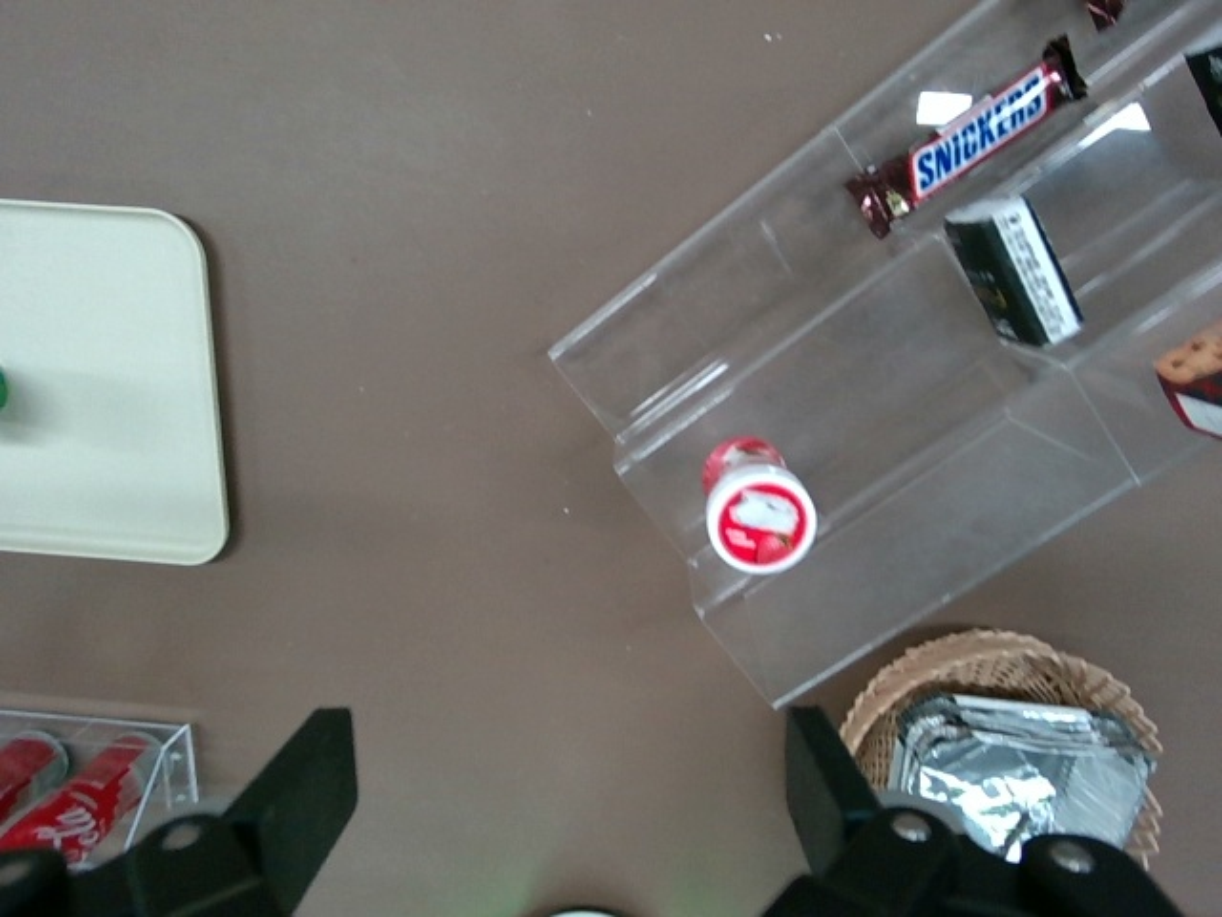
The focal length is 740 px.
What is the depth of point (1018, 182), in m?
0.436
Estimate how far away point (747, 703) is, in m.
0.594
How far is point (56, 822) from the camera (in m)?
0.521
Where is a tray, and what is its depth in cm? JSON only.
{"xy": [115, 383], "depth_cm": 54.8}
